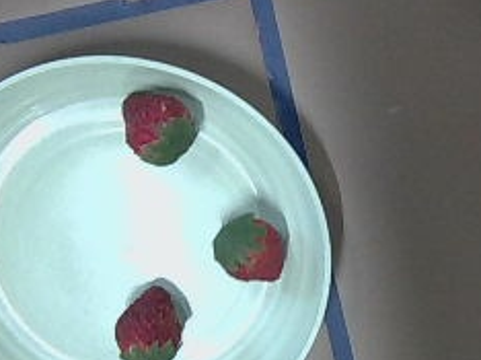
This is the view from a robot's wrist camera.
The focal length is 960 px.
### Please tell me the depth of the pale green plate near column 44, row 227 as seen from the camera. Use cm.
46.0

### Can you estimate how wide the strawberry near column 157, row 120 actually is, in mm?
36

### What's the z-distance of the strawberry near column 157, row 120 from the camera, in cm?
42.3

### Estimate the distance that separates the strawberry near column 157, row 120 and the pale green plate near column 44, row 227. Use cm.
8.7

